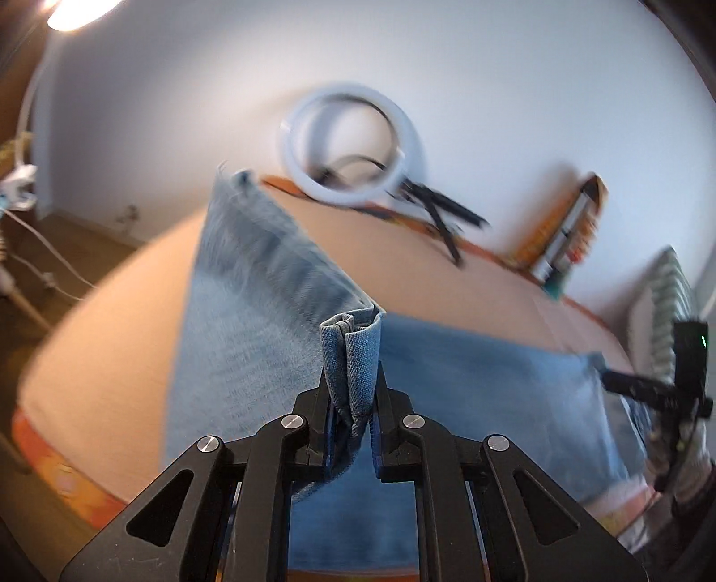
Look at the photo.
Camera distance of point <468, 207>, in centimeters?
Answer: 54
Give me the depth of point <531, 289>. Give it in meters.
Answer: 0.51
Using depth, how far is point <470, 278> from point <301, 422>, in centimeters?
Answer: 42
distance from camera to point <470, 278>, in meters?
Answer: 0.43
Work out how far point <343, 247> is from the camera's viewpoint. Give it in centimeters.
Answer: 37
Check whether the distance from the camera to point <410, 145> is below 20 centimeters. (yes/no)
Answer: No
